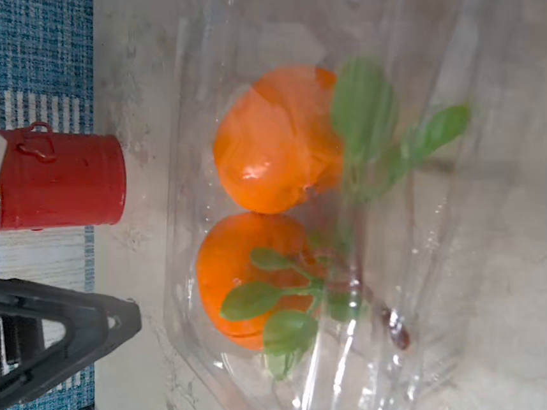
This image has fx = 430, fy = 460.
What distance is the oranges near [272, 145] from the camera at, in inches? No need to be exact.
Looks like 7 in.
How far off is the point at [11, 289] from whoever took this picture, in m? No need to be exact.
0.14 m.
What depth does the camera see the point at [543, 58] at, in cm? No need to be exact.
About 15 cm from the camera.
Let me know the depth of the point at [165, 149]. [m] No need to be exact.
Depth: 0.36 m.
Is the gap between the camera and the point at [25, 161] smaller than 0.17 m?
no
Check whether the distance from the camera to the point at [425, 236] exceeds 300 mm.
no
